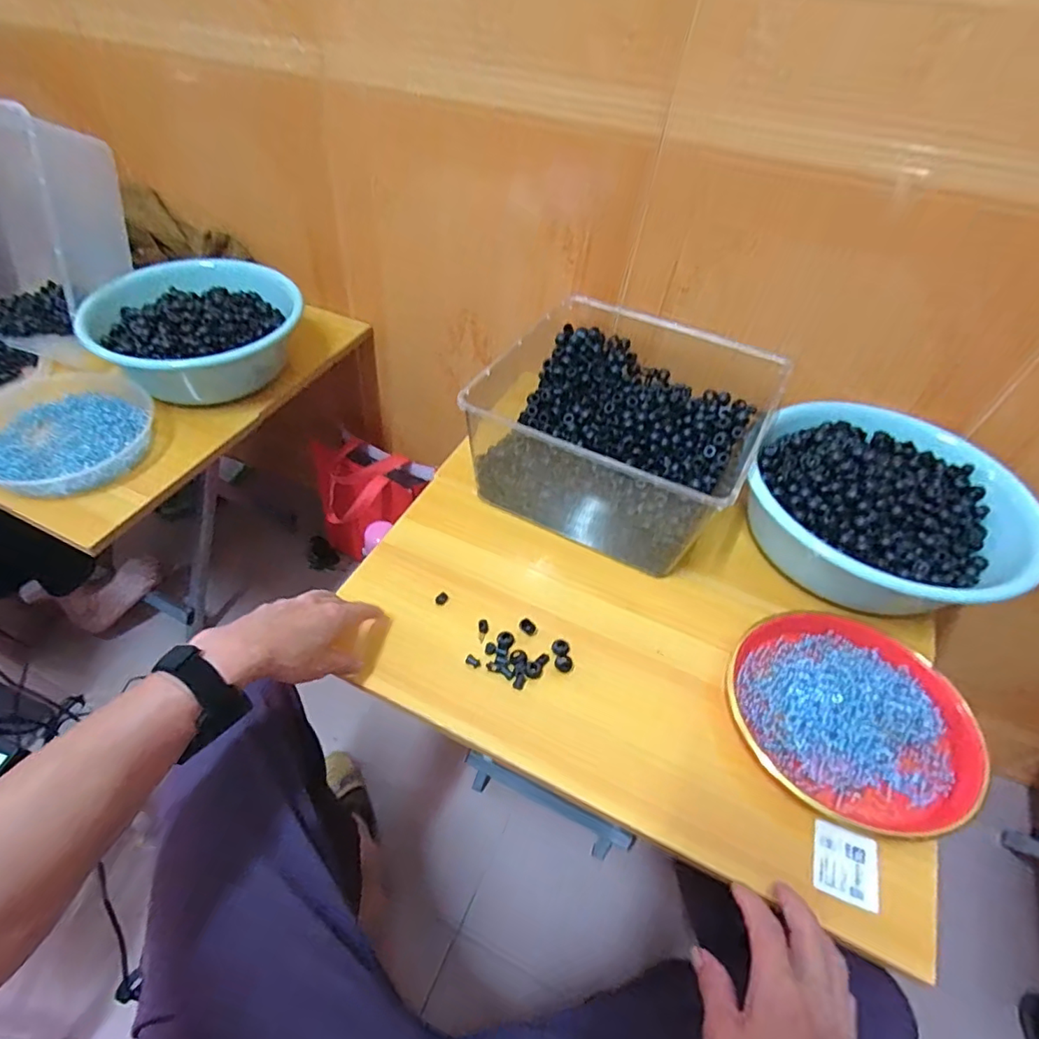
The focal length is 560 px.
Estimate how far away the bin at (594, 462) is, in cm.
67.3
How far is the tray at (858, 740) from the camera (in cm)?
53.1
